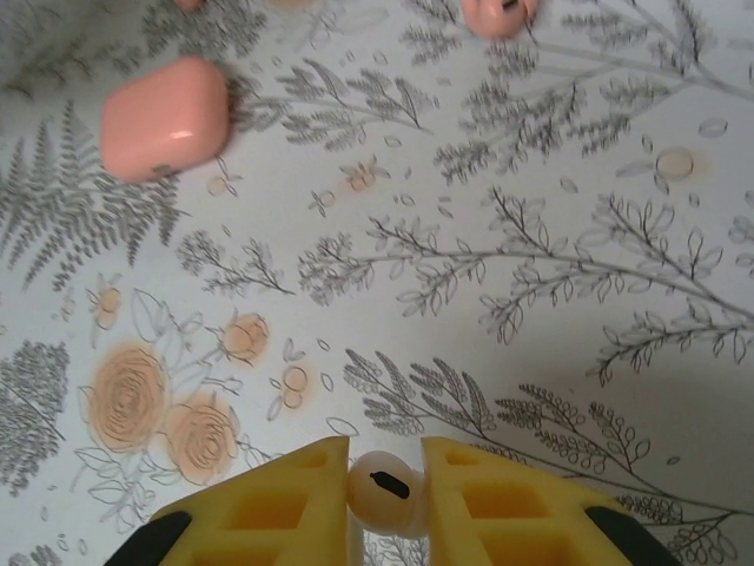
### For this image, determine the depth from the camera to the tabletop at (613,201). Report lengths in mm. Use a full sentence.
From the viewpoint of this photo, the tabletop is 131 mm away.

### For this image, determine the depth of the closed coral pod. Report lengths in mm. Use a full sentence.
From the viewpoint of this photo, the closed coral pod is 178 mm away.

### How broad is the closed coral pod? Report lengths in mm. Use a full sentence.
From the image, the width of the closed coral pod is estimated at 58 mm.

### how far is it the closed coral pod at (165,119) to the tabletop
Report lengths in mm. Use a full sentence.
A string stretched from the closed coral pod to the tabletop would measure 163 mm.

